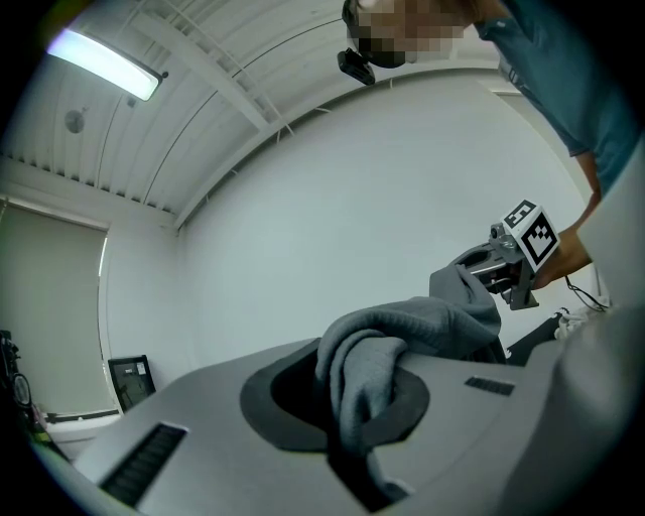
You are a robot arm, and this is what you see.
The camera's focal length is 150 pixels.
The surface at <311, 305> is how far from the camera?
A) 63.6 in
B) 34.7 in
B)
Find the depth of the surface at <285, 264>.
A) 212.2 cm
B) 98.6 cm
B)
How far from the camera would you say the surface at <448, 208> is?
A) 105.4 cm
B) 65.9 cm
B)
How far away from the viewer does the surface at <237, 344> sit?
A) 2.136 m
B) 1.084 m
B)
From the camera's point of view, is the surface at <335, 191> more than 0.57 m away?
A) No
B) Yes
B)
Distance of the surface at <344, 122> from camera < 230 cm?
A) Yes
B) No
A)
